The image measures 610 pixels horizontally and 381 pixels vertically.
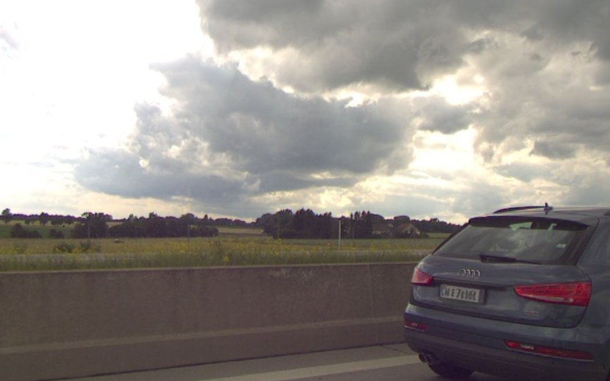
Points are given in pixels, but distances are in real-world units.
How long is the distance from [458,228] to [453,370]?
110cm

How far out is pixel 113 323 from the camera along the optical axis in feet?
20.1

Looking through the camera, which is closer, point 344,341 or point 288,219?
point 344,341

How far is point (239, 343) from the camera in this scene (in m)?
3.84

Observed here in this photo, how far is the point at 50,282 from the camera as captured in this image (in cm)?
580

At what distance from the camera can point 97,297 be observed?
236 inches

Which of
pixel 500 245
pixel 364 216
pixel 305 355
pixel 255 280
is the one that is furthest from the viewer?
pixel 500 245

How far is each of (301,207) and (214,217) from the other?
1.81 feet

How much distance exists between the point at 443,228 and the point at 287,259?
1.41 metres

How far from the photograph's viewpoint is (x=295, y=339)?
3576 millimetres

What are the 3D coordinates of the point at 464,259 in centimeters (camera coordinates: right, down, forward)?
(109, 46, 492)

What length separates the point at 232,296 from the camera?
3.94m

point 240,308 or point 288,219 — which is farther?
point 288,219

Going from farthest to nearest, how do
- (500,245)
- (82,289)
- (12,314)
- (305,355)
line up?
1. (82,289)
2. (12,314)
3. (500,245)
4. (305,355)

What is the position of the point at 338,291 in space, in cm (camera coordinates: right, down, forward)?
(17, 51, 364)

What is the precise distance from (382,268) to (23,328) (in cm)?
338

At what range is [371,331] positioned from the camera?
12.4ft

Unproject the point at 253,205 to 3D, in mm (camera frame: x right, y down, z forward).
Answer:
(-334, 92, 4345)

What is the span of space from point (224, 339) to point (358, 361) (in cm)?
74

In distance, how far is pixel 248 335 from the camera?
3.79 m

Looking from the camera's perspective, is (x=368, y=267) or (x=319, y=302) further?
(x=368, y=267)

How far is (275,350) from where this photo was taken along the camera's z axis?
357 cm

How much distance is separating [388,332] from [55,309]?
3.31 metres
